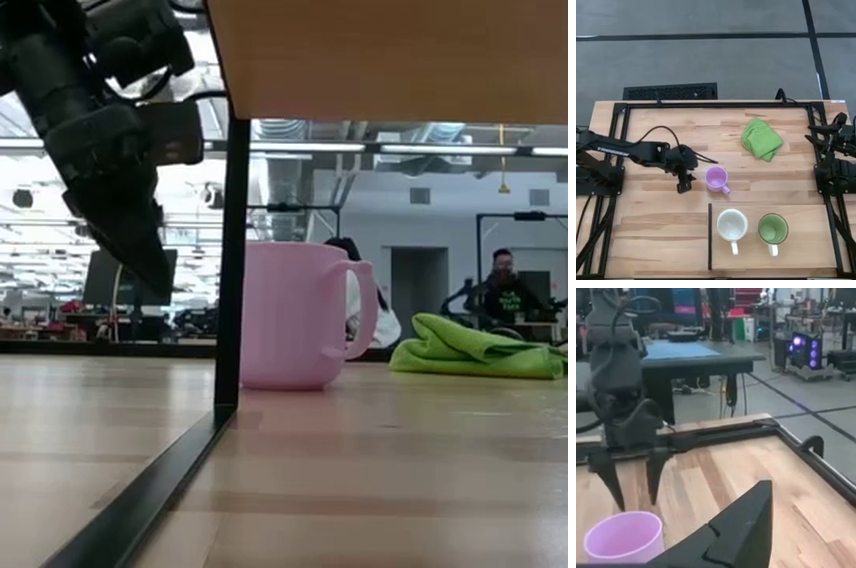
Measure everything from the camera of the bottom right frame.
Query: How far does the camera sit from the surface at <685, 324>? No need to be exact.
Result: 1.1 metres
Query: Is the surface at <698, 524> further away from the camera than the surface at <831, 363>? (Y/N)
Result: N
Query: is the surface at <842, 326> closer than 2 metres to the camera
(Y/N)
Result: N
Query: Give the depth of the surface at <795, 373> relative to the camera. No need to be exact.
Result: 5.1 metres
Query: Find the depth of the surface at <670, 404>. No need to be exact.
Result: 1.2 metres
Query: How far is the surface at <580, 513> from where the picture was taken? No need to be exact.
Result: 0.6 metres
